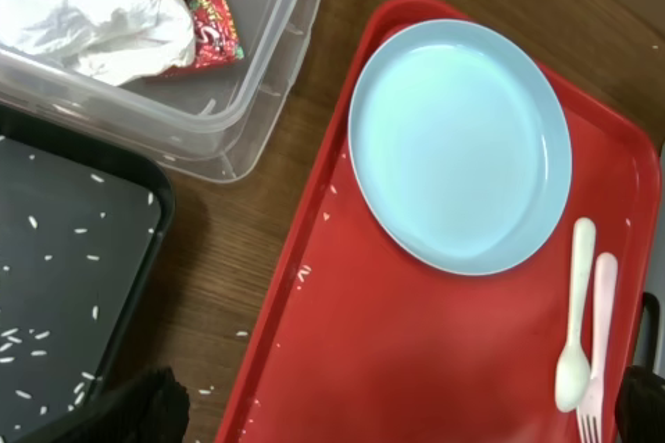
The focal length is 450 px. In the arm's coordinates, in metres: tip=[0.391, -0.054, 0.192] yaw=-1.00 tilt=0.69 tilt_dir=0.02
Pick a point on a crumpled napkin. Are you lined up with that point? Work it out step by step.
Crumpled napkin: at (83, 28)
Where the gripper would land if lowered vertically: (272, 319)
Error right in the image: about -0.105 m
Error up in the image: about 0.149 m
Image right, in the arm's axes = (cos(yaw), sin(yaw)) = (cos(-1.00), sin(-1.00)) = (0.540, -0.841)
Image up, in the arm's axes = (-sin(yaw), cos(yaw)) = (0.841, 0.540)
Move = error right * image right + error up * image up = -0.105 * (0.540, -0.841) + 0.149 * (0.841, 0.540) = (0.069, 0.169) m
Goal = tip + move = (0.391, -0.054) + (0.069, 0.169) = (0.460, 0.115) m
Length of the move = sqrt(0.069^2 + 0.169^2) = 0.183 m
Lined up (within 0.02 m)? 0.183 >= 0.02, so no
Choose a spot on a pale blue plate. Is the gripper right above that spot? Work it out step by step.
Pale blue plate: at (460, 145)
Where the gripper would land if lowered vertically: (272, 319)
Error right in the image: about 0.132 m
Error up in the image: about 0.127 m
Image right, in the arm's axes = (cos(yaw), sin(yaw)) = (cos(-1.00), sin(-1.00)) = (0.540, -0.841)
Image up, in the arm's axes = (-sin(yaw), cos(yaw)) = (0.841, 0.540)
Move = error right * image right + error up * image up = 0.132 * (0.540, -0.841) + 0.127 * (0.841, 0.540) = (0.178, -0.042) m
Goal = tip + move = (0.391, -0.054) + (0.178, -0.042) = (0.569, -0.096) m
Length of the move = sqrt(0.178^2 + (-0.042)^2) = 0.183 m
Lined up (within 0.02 m)? 0.183 >= 0.02, so no
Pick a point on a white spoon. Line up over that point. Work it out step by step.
White spoon: at (578, 328)
Where the gripper would land if lowered vertically: (272, 319)
Error right in the image: about 0.243 m
Error up in the image: about -0.012 m
Image right, in the arm's axes = (cos(yaw), sin(yaw)) = (cos(-1.00), sin(-1.00)) = (0.540, -0.841)
Image up, in the arm's axes = (-sin(yaw), cos(yaw)) = (0.841, 0.540)
Move = error right * image right + error up * image up = 0.243 * (0.540, -0.841) + (-0.012) * (0.841, 0.540) = (0.121, -0.211) m
Goal = tip + move = (0.391, -0.054) + (0.121, -0.211) = (0.512, -0.265) m
Length of the move = sqrt(0.121^2 + (-0.211)^2) = 0.243 m
Lined up before moving (within 0.02 m)? 0.243 >= 0.02, so no
